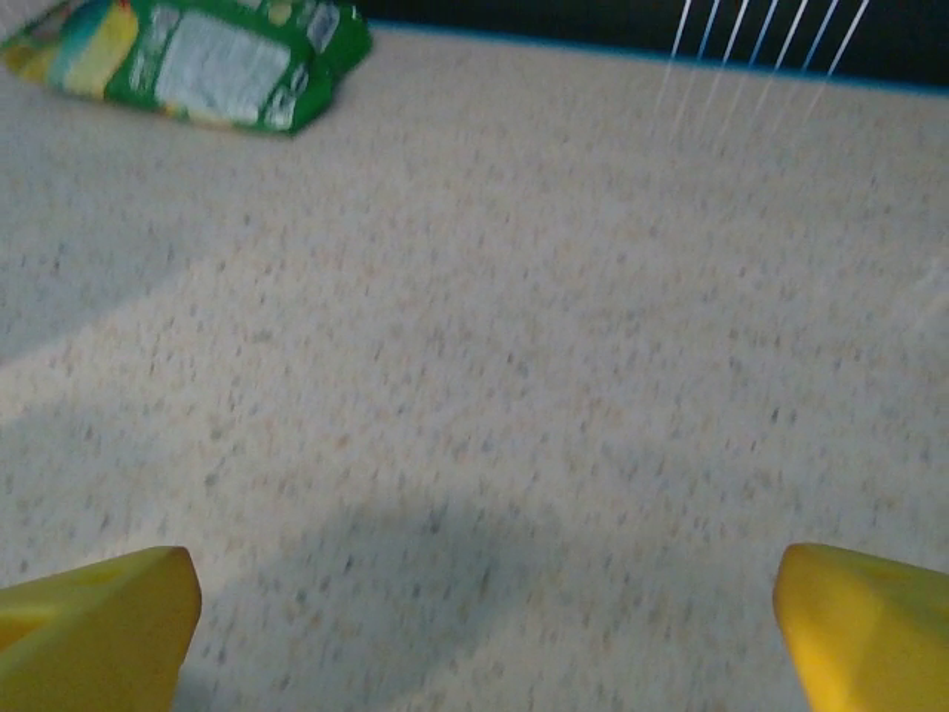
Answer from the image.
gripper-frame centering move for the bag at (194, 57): left by 15.6 cm / up by 8.3 cm
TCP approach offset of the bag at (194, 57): 28.4 cm
